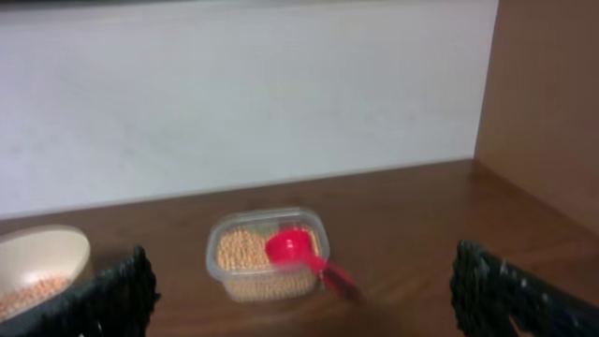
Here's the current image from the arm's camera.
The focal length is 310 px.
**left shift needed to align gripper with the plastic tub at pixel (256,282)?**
yes

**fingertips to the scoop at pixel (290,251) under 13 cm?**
no

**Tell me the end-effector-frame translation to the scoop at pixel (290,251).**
1.0 cm left; 19.7 cm down; 24.7 cm forward.

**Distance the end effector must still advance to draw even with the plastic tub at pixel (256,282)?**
20.7 cm forward.

